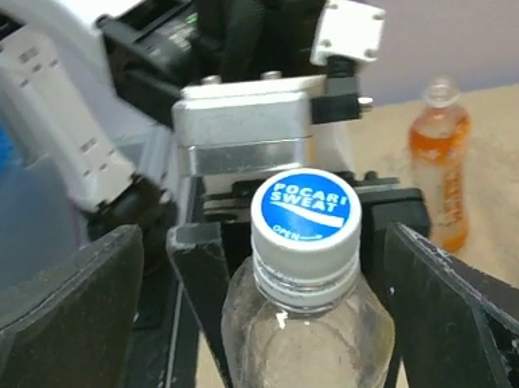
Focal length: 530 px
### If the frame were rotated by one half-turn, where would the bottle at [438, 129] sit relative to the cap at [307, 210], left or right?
left

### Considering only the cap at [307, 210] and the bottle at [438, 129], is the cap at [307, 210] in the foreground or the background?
the foreground

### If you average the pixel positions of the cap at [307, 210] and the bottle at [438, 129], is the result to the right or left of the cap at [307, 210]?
right

